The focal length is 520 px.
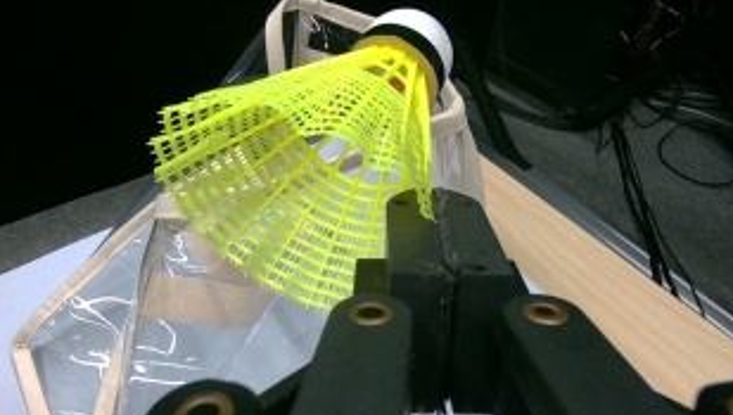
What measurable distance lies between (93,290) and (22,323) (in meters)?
0.084

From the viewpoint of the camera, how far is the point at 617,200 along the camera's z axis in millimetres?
1358

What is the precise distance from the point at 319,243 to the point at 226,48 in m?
1.099

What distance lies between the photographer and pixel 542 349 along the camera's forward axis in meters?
0.064

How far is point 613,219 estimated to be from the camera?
1.307 m

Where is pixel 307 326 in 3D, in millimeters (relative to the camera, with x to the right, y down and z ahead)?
(-43, 86, 377)

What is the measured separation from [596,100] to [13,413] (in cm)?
158.2

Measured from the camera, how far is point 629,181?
4.597 ft

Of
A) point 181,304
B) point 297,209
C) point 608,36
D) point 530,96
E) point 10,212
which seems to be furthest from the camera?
point 530,96

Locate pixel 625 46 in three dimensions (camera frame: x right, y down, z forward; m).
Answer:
(0.758, -0.473, 1.471)

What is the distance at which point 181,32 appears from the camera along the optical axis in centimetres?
108.1

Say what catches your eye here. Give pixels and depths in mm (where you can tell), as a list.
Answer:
- yellow shuttlecock (300, 183): 157 mm
- clear plastic bag (150, 309)

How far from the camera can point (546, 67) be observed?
5.167 feet

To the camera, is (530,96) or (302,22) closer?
(302,22)

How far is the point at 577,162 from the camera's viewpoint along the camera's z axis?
147.0cm

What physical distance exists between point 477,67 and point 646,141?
0.576 metres

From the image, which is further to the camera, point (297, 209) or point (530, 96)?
point (530, 96)

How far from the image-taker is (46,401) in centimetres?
34.1
